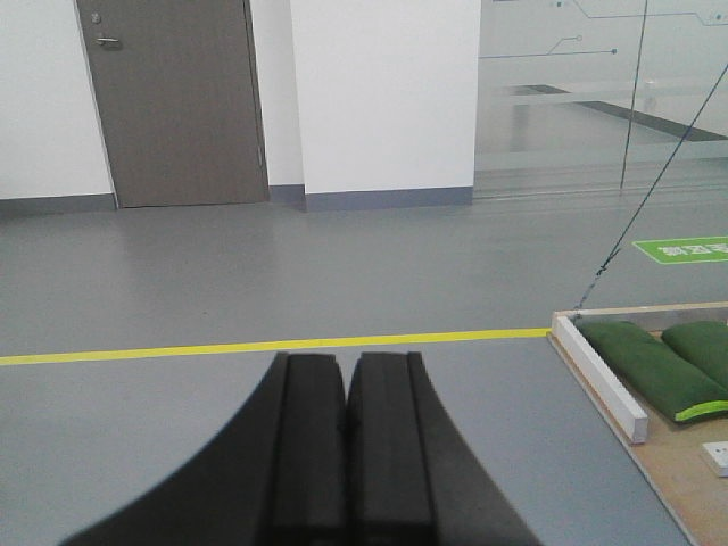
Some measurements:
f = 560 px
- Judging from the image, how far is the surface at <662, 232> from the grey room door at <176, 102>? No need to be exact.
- 9 feet.
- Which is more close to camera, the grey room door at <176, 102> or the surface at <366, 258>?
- The surface at <366, 258>.
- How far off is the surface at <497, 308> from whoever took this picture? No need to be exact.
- 7 feet.
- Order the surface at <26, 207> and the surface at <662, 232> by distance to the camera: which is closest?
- The surface at <662, 232>.
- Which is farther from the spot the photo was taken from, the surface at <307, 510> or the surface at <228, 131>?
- The surface at <228, 131>.
